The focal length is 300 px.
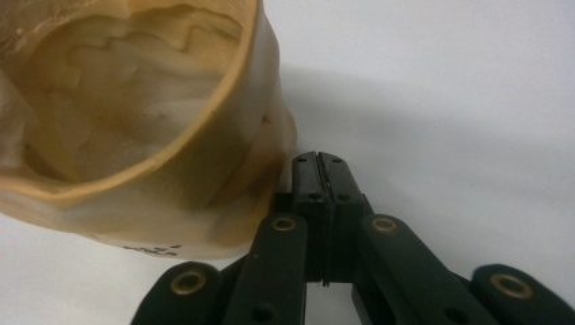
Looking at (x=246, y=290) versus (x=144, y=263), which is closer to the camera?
(x=246, y=290)

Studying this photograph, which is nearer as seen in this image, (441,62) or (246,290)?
(246,290)

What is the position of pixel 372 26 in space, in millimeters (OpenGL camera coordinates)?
(43, 69, -150)

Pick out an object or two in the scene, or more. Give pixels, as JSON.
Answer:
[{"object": "tan cup", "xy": [155, 136]}]

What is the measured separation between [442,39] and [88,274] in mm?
186

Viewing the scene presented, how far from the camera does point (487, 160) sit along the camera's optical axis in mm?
113

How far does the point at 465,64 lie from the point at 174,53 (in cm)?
12.3

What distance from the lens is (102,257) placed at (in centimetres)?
11.8

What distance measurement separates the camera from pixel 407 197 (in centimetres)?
11.1

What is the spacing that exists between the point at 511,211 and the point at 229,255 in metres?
0.099

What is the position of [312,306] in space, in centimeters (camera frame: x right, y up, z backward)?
(0.9, -4.9, -9.9)

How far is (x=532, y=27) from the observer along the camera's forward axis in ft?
0.444

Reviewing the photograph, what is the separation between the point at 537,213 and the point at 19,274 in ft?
0.655

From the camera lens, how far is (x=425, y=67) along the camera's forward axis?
13.5 cm

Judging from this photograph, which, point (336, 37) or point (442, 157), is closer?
point (442, 157)

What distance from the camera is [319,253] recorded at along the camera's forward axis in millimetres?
77

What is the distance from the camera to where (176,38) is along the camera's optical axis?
79mm

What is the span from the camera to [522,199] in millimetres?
105
